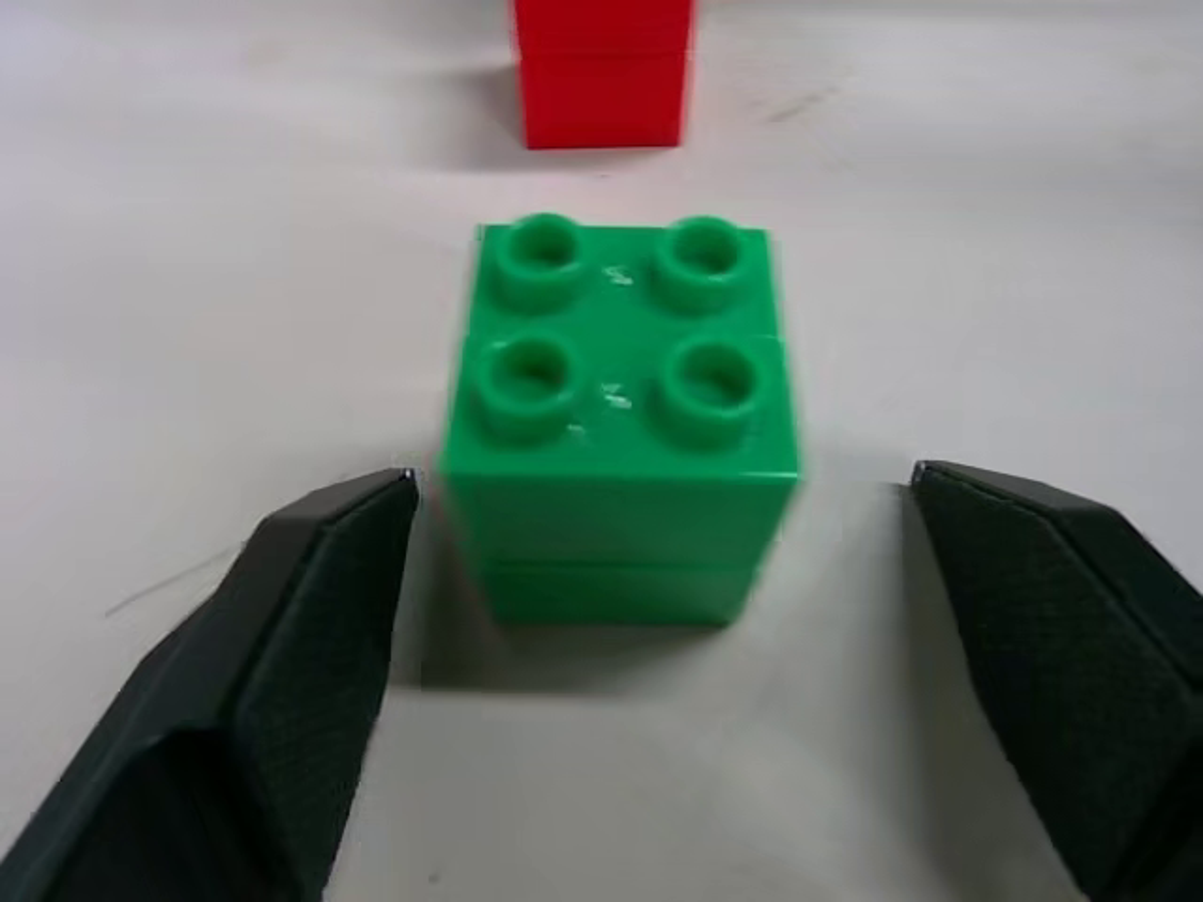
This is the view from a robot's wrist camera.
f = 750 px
**Question:** Find the depth of the green cube at (619,414). Round it.
**Answer:** 7 cm

**Question:** width check, the green cube at (619,414) vs 7 cm: is it wider
Yes or no?
**Answer:** no

**Question:** What's the biggest dimension of the green cube at (619,414)? Round it.
**Answer:** 4 cm

